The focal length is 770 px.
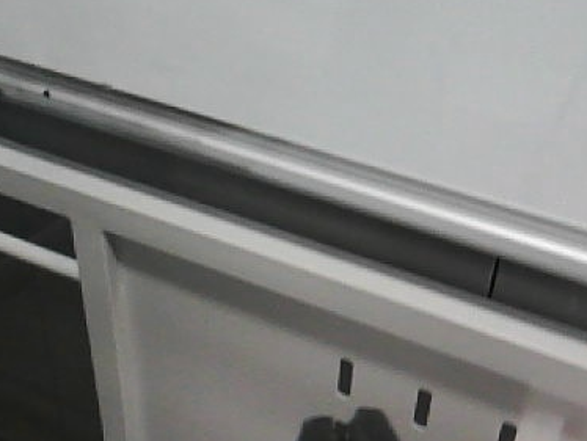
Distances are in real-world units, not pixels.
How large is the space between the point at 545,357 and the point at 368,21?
14.6 cm

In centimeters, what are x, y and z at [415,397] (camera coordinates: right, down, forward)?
(5.7, 8.3, 35.3)

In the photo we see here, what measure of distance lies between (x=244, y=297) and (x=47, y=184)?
4.29 inches

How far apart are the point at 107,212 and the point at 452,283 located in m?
0.17

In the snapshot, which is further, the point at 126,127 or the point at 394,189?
the point at 126,127

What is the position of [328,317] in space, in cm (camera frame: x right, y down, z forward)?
(1.6, 4.5, 35.2)

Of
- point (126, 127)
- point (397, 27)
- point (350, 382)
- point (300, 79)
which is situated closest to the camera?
point (397, 27)

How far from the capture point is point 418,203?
11.44 inches

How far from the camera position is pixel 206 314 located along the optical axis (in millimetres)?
391

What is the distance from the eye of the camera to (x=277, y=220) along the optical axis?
34.0cm

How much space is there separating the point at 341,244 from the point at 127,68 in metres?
0.12

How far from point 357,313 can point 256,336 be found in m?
0.07

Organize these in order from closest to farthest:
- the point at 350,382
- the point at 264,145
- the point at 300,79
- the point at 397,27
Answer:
the point at 397,27 < the point at 300,79 < the point at 264,145 < the point at 350,382

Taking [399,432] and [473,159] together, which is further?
[399,432]

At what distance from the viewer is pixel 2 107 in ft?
1.25

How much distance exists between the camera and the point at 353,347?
1.164ft

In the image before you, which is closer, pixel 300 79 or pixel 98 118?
pixel 300 79

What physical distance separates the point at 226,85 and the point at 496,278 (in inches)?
5.14

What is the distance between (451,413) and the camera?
1.137 feet

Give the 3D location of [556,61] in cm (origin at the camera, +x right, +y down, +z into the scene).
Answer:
(8.3, -5.0, 24.2)

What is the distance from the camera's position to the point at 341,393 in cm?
37.5

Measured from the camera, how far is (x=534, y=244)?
274 mm

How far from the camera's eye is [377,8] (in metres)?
0.26
